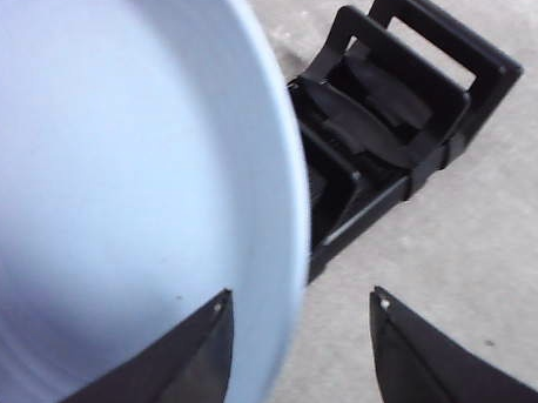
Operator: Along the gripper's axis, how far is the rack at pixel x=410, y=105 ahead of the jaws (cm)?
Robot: Approx. 25.3 cm.
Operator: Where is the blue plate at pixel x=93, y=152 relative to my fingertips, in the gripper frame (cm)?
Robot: The hand-frame displacement from the fingertips to the blue plate at pixel x=93, y=152 is 7.5 cm to the left, 2.0 cm up and 7.2 cm forward.
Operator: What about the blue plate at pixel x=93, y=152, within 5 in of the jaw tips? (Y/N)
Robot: Y
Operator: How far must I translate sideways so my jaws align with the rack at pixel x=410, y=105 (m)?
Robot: 0.075 m to the right to line up with the rack at pixel x=410, y=105.
